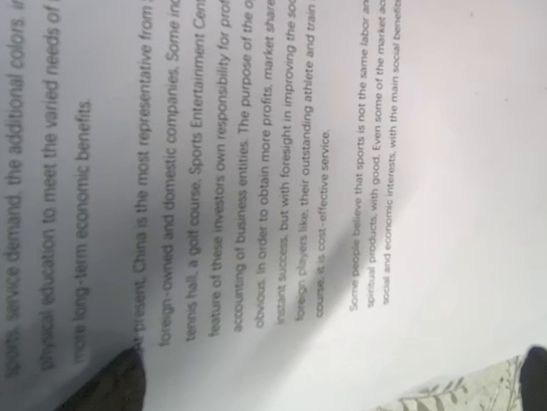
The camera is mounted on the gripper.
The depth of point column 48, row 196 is 10cm.
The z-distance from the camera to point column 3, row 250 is 10cm.
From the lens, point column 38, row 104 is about 9cm away.
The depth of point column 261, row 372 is 12cm.
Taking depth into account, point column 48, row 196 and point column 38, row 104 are 2cm apart.
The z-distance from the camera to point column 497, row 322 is 16cm.
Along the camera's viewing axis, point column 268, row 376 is 12cm out.
